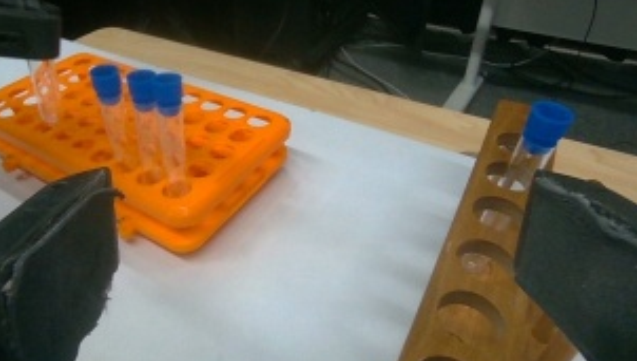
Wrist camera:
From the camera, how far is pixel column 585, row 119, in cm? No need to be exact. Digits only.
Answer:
162
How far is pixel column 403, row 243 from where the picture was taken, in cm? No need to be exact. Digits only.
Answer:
31
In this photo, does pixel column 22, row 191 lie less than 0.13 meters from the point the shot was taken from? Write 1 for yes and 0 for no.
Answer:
0
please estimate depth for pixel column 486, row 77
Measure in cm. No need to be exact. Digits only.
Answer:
183
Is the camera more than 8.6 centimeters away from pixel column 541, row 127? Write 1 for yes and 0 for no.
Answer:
1
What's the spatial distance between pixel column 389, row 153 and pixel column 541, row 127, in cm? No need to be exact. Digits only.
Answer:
19
